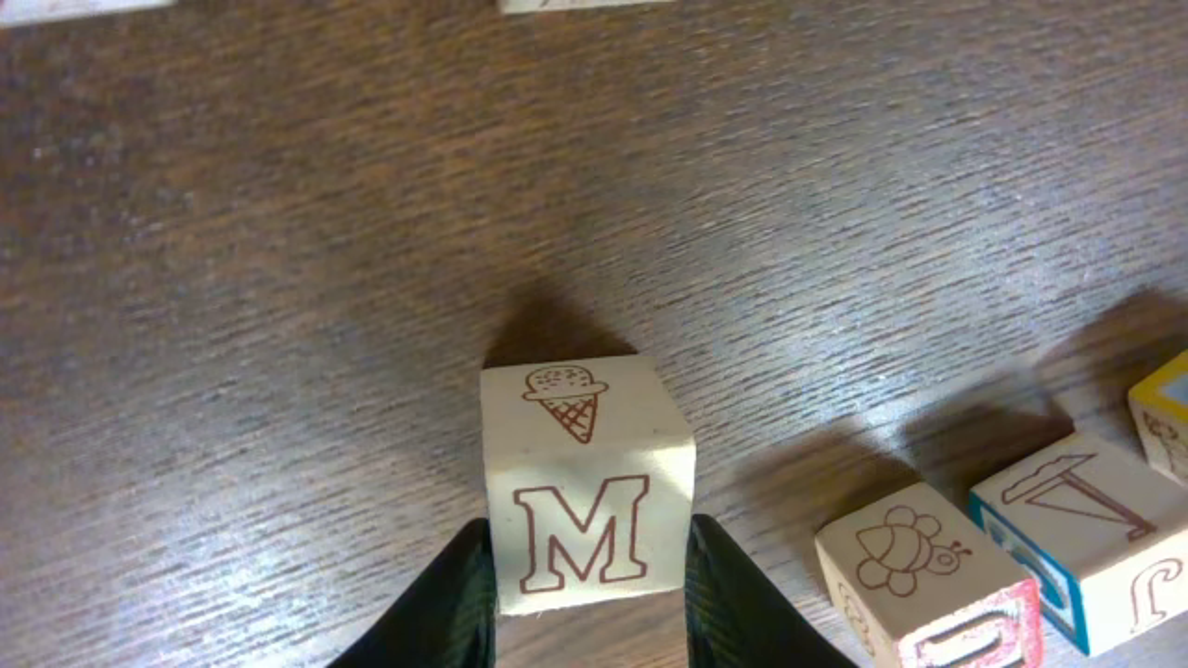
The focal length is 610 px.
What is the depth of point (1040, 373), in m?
0.134
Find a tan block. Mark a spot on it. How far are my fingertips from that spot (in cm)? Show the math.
Where the fingertips would meet: pixel (588, 548), depth ≈ 9.5 cm
Tan block: pixel (587, 435), depth ≈ 8.8 cm
Ahead = object depth - fingertip depth = 8.8 - 9.5 = -0.7 cm
Right of the fingertips ≈ 0.0 cm
Down from the fingertips ≈ -1.9 cm
Distance = √(ahead² + right² + down²) = √((-0.7)² + 0.0² + (-1.9)²) = 2.0 cm
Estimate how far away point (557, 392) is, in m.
0.100
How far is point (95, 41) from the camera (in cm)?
8.0
